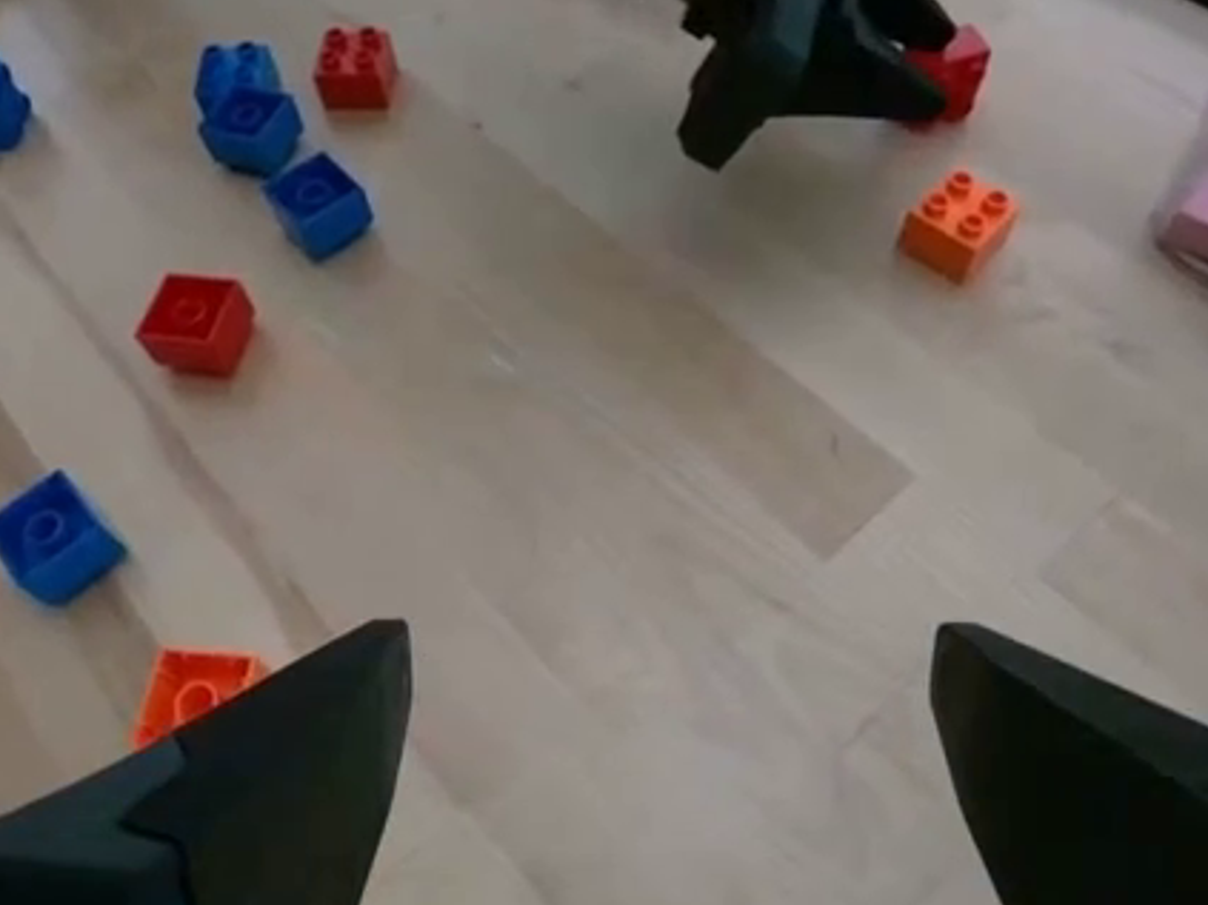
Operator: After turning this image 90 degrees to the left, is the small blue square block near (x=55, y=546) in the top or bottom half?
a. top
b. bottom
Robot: b.
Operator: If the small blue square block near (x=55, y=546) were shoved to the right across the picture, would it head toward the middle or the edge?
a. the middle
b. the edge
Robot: a.
